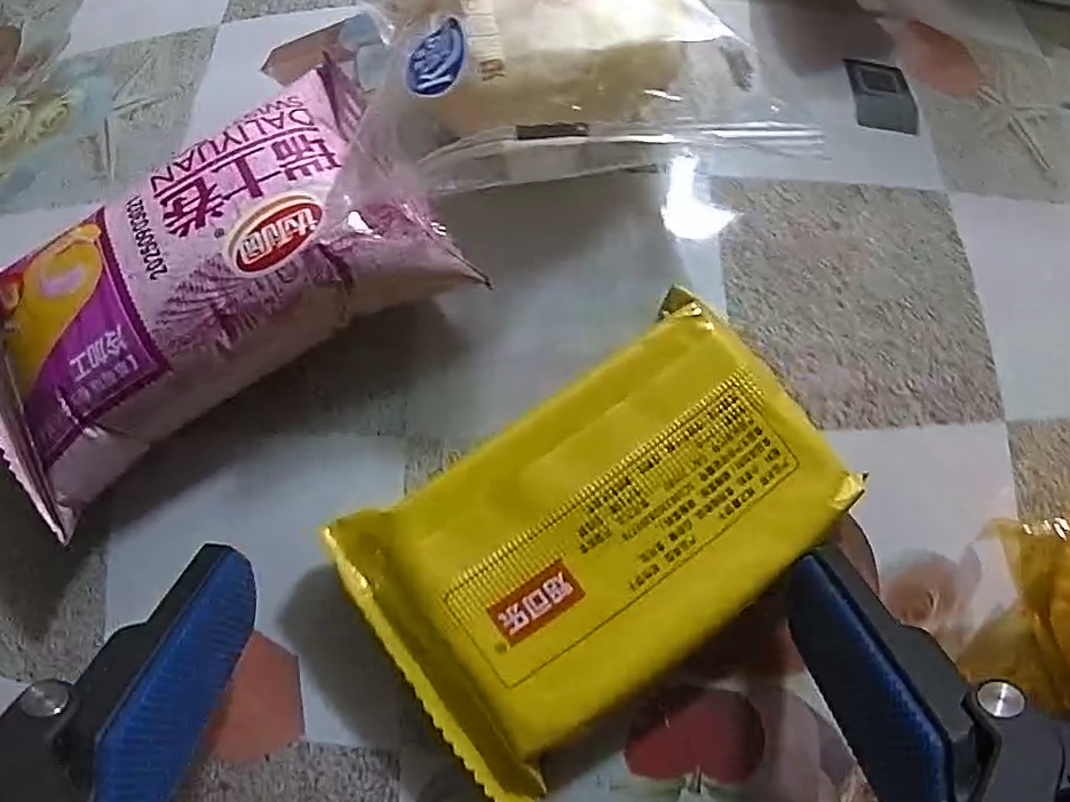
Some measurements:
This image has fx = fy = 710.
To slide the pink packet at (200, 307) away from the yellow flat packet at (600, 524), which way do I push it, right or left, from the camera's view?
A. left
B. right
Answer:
A
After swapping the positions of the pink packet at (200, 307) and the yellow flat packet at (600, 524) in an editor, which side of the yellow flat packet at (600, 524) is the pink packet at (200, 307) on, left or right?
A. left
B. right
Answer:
B
